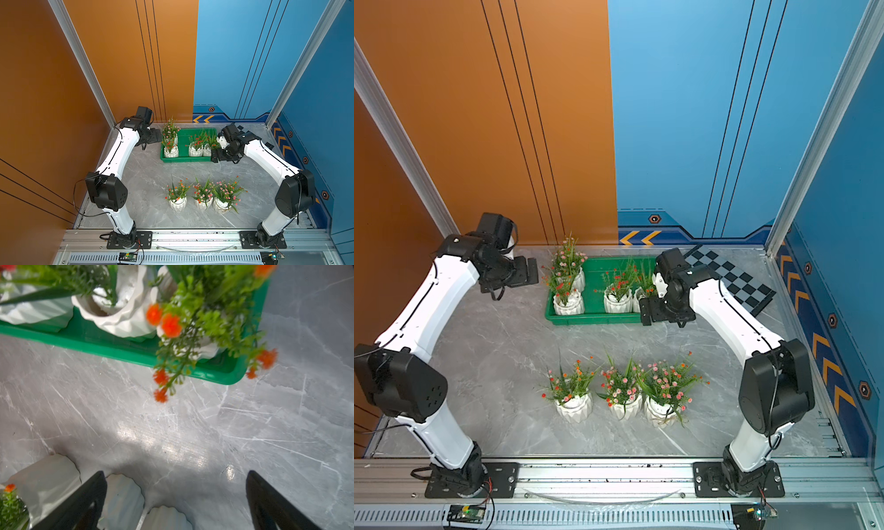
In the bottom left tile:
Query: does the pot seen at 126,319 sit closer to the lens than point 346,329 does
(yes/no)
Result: yes
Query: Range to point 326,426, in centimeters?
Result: 19.8
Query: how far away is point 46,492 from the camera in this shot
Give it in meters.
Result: 0.229
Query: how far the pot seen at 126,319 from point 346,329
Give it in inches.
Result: 10.1
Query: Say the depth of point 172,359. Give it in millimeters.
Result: 86
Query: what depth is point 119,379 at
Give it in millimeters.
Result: 242
